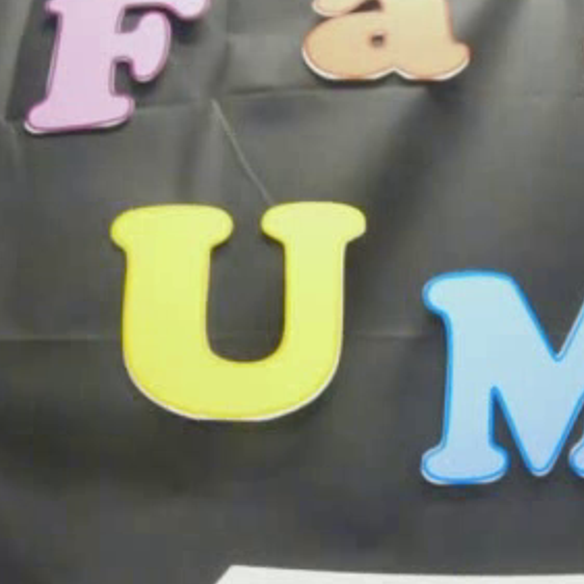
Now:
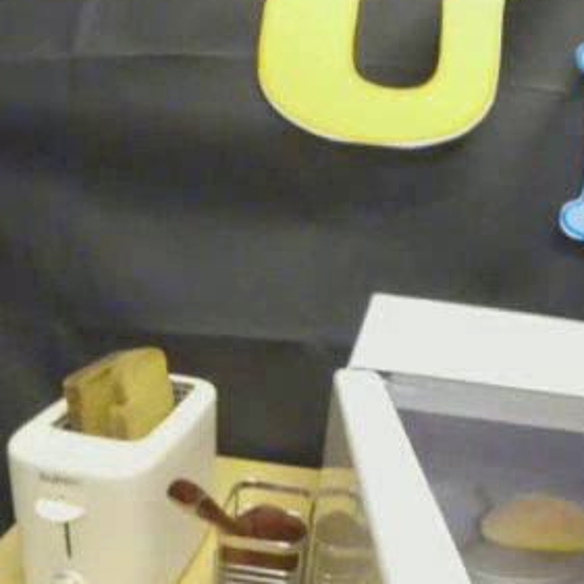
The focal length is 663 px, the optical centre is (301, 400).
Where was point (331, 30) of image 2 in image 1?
[185, 305]
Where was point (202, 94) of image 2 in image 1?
[79, 377]
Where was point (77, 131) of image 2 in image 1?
out of view
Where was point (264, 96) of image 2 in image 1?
[131, 380]
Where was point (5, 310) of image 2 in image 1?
out of view
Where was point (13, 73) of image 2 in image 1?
out of view
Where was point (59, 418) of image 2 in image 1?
out of view
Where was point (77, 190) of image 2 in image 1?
out of view
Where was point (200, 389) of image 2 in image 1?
out of view
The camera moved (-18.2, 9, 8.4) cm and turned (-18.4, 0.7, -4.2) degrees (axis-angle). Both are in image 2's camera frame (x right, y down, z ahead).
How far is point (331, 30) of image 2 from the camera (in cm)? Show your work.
In image 1: (185, 305)
Lens distortion: too large to triangulate
Estimated depth ≈ 70.5 cm
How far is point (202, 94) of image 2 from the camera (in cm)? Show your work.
In image 1: (79, 377)
Lens distortion: too large to triangulate
Estimated depth ≈ 72.8 cm
